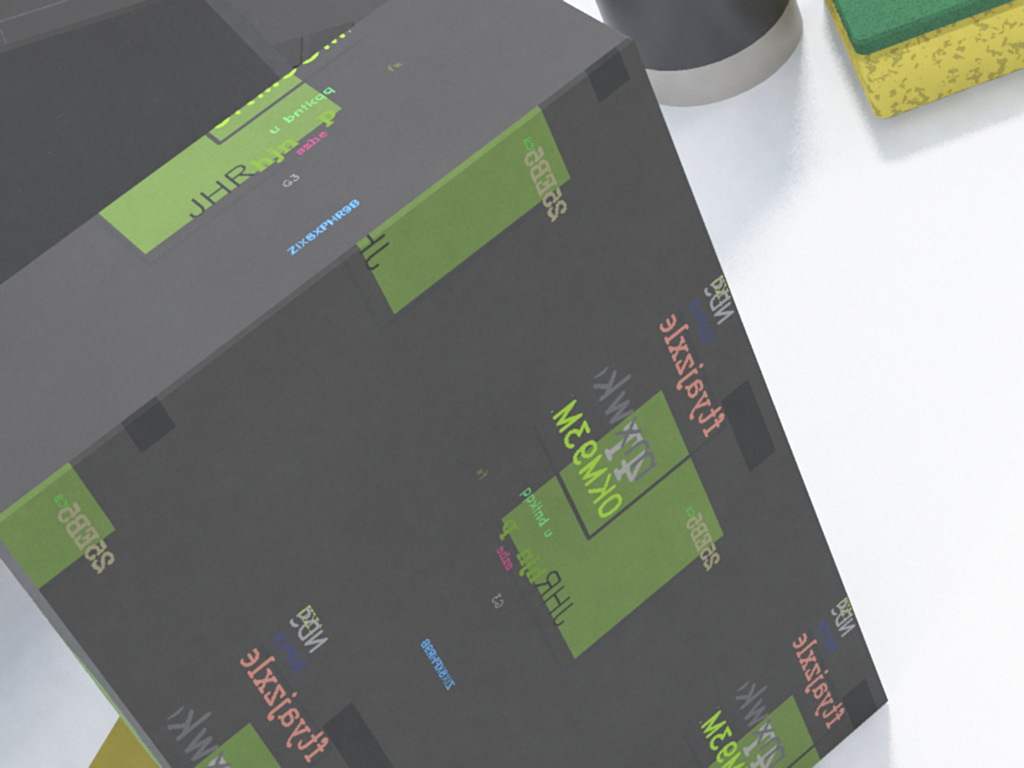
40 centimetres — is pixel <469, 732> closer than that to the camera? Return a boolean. false
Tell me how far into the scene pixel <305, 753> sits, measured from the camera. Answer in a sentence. Pixel <305, 753> has a depth from the camera of 47.6 centimetres.
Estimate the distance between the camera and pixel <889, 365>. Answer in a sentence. As far as I can tell, pixel <889, 365> is 65.7 centimetres from the camera.
